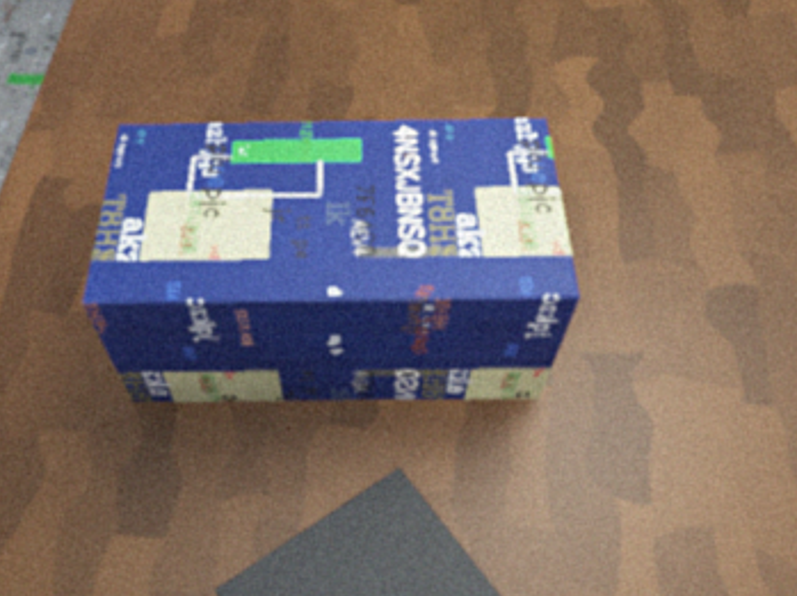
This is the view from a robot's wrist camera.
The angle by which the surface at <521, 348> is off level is 90°.
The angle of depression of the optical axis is 55°.
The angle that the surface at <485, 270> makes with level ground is 0°.
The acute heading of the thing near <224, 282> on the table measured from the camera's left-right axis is 2°.
